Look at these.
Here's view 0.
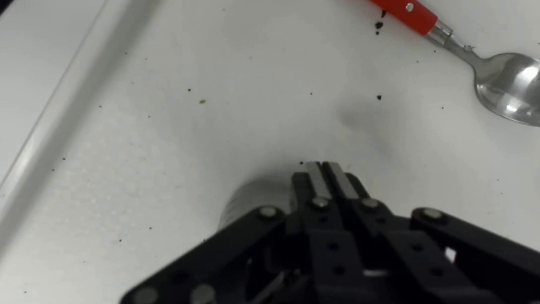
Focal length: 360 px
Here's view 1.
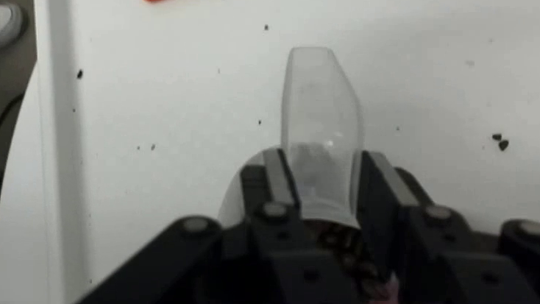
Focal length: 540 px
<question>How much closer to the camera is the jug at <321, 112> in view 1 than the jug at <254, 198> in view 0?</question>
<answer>7.6 centimetres.</answer>
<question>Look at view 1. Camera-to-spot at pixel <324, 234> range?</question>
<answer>18.0 centimetres.</answer>
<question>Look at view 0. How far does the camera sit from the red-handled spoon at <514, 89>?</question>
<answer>24.7 centimetres.</answer>
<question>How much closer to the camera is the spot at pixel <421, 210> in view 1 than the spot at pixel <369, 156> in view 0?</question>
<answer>13.1 centimetres.</answer>
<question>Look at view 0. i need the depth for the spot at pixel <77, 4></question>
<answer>23.1 centimetres.</answer>
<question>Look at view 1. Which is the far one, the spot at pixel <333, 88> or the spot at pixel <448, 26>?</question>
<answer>The spot at pixel <448, 26>.</answer>
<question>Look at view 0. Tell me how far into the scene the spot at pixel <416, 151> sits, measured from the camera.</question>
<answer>26.8 centimetres.</answer>
